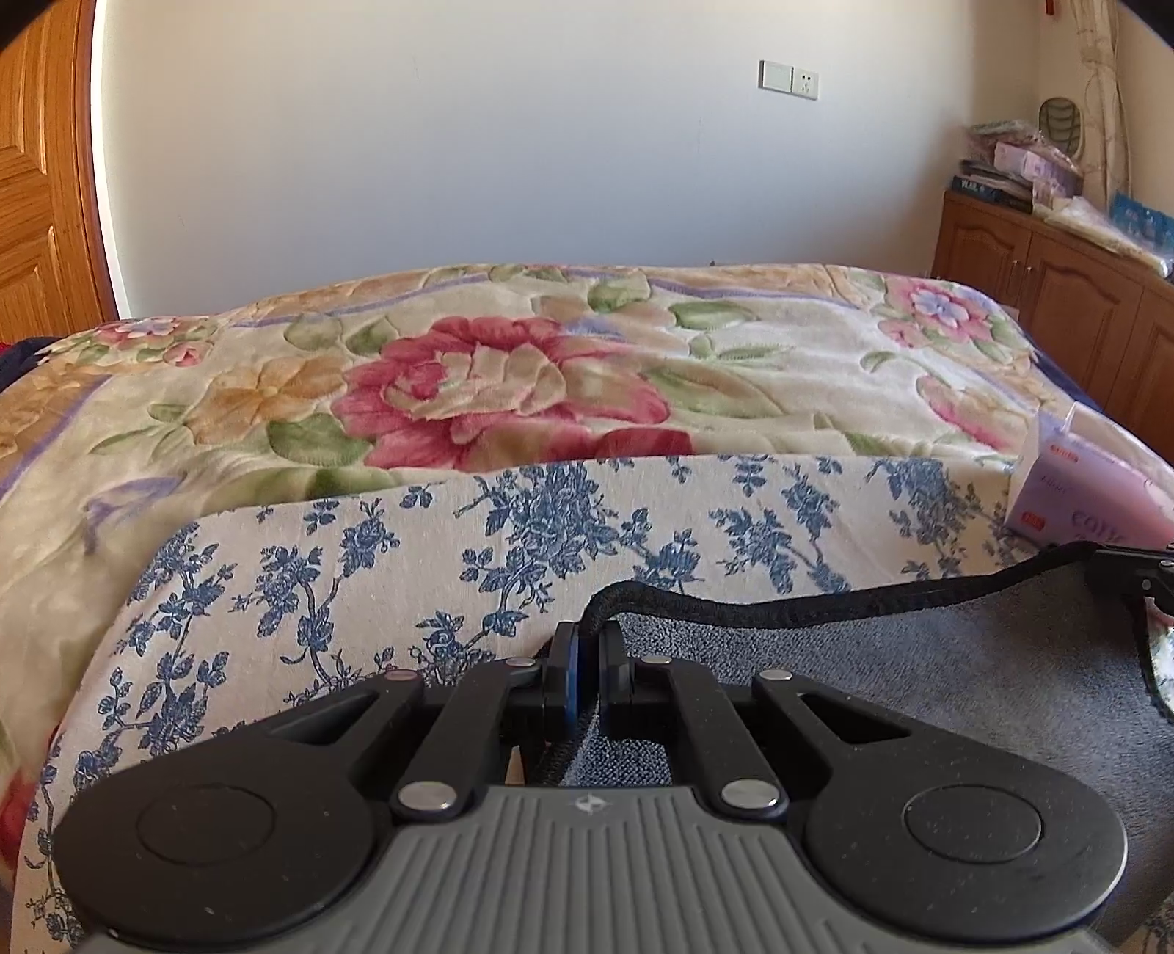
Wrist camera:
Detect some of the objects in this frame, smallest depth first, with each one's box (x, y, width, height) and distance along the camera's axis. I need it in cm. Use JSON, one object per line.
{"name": "floral bedspread", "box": [12, 455, 1020, 498], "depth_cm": 20.3}
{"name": "floral bedspread", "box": [0, 266, 1070, 614], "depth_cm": 34.7}
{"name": "white wall socket", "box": [792, 68, 27, 33], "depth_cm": 103.7}
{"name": "book", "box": [950, 175, 82, 39], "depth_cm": 113.5}
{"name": "wooden door", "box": [933, 194, 99, 113], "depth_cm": 114.3}

